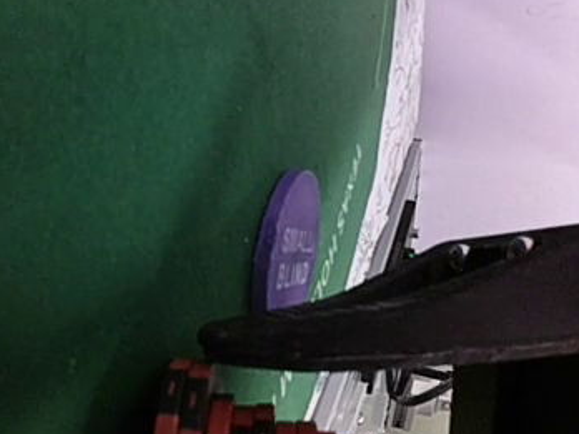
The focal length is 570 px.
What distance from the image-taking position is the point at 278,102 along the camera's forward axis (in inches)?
5.09

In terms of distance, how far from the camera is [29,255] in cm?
5.7

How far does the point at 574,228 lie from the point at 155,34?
0.253ft

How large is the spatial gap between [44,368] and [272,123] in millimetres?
81

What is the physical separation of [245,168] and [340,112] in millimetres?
85

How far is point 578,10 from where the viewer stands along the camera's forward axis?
1.646 ft

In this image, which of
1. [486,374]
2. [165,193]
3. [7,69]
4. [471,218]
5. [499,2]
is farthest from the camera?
[471,218]

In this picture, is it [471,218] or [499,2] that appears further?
[471,218]

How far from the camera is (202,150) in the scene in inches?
3.77

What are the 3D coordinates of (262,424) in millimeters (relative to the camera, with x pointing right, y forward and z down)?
(-4, 81, 31)

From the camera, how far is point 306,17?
0.142 metres

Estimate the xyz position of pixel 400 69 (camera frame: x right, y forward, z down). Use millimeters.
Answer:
(75, 372, -100)

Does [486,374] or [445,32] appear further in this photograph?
[445,32]

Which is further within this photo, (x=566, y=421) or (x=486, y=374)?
(x=486, y=374)

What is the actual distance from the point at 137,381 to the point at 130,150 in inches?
1.45

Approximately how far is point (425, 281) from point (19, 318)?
0.293ft

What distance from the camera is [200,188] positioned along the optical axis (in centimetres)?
9.7

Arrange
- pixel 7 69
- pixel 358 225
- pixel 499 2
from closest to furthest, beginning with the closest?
pixel 7 69
pixel 358 225
pixel 499 2

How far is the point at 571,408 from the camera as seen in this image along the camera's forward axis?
0.346 ft

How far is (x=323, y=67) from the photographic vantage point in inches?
6.42

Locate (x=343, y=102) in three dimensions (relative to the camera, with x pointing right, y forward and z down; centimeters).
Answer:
(1.9, 19.8, -4.1)

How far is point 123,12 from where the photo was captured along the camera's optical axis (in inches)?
2.64

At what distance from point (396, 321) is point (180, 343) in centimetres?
3.9
